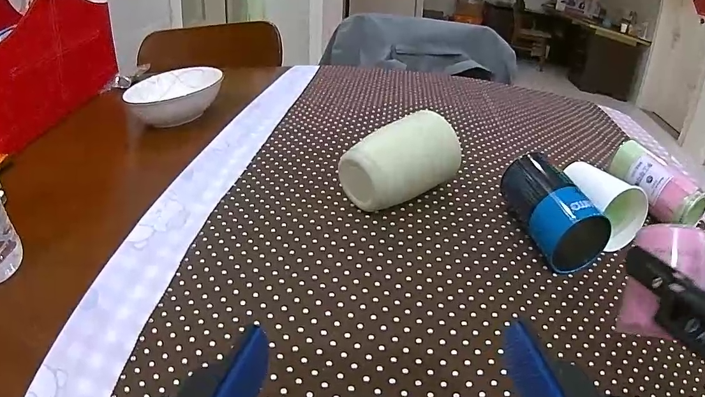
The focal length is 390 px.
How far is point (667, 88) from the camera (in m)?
3.11
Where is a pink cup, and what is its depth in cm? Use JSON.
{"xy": [684, 251], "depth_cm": 18.3}
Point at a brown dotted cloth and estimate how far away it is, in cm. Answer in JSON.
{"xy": [383, 311], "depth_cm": 28.3}
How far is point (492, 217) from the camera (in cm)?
38.6
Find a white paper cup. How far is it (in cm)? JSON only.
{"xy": [612, 202], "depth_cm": 34.7}
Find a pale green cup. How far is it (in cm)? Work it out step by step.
Position in the image: (402, 167)
Edges: (342, 190), (456, 133)
Span in the image = √((456 − 342)² + (190 − 133)²) = 127 px
Physical span ≈ 12.5 cm
Depth = focal length × physical span ÷ span in the image = 390 × 12.5 ÷ 127 = 38.4 cm
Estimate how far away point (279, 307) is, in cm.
27.8
